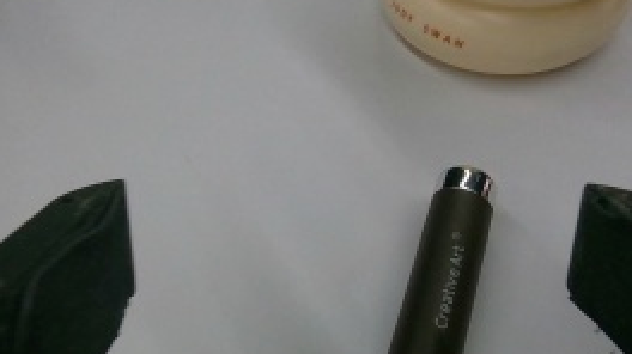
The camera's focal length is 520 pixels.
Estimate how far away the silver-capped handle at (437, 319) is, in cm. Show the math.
Real size ~ 1.7 cm
Edge pixels: (402, 311), (467, 327)
Size in pixels = sqrt((467 - 402)**2 + (327 - 311)**2) = 67 px
Distance from the camera = focal length * real size / size in pixels = 520 * 1.7 / 67 = 13.2 cm
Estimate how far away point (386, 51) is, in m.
0.229
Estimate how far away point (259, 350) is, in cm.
15.2
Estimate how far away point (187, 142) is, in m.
0.205
